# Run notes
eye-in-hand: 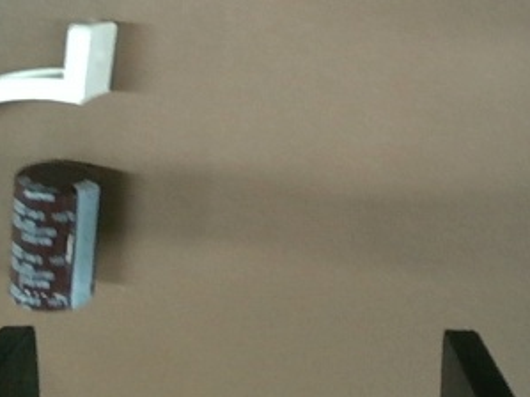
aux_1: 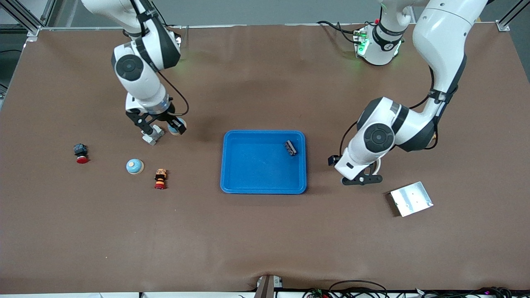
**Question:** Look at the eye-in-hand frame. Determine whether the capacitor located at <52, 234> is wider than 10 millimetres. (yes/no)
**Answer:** Yes.

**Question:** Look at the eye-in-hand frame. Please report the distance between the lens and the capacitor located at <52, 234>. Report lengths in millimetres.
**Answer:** 230

